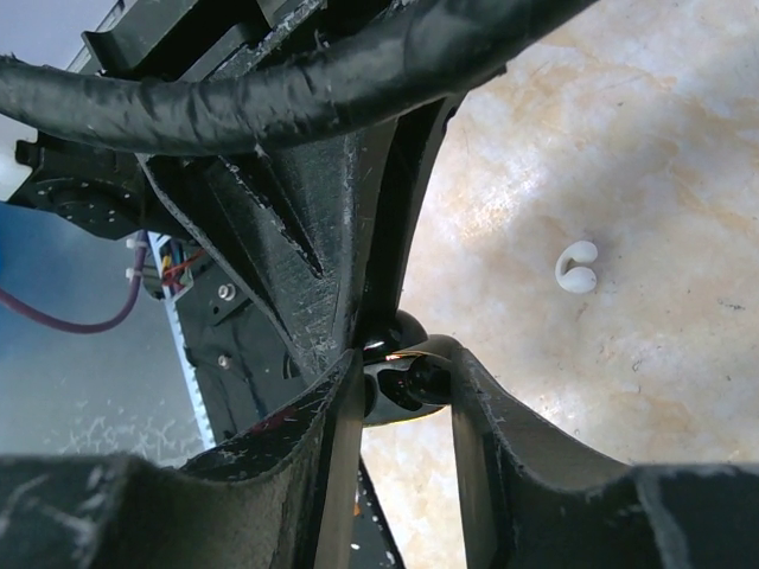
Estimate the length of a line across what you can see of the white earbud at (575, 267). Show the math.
True span ≈ 2.7 cm
Edge pixels: (575, 293), (577, 242)
Span in the image = √((577 - 575)² + (293 - 242)²) = 51 px
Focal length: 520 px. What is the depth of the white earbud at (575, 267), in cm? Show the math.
Depth = focal length · true span / span in the image = 520 · 2.7 / 51 = 27.5 cm
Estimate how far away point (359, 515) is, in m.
0.327
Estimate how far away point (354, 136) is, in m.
0.114
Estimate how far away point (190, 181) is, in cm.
13.8
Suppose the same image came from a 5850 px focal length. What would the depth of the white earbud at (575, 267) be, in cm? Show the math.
Depth = focal length · true span / span in the image = 5850 · 2.7 / 51 = 309.7 cm
